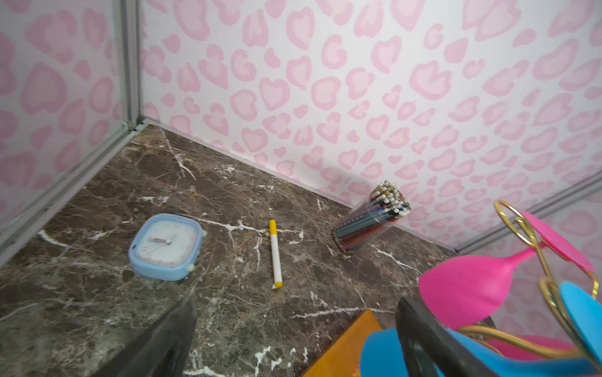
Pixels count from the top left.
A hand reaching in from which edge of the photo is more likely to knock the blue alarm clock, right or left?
Left.
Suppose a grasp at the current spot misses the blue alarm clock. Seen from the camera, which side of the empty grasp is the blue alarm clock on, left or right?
Left.
